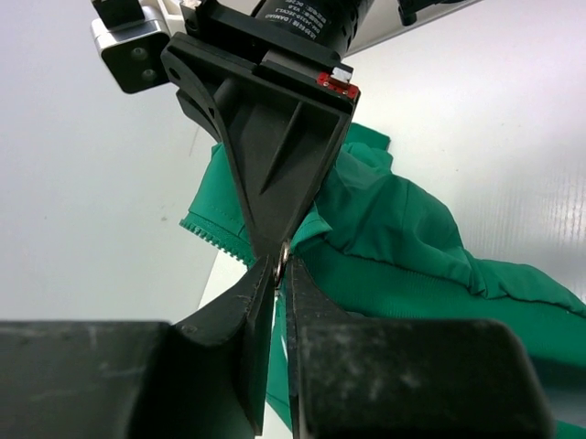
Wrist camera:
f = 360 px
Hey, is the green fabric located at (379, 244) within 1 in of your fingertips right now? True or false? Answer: false
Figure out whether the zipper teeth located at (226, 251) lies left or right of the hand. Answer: left
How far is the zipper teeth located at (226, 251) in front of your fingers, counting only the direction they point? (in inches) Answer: ~0.7 in
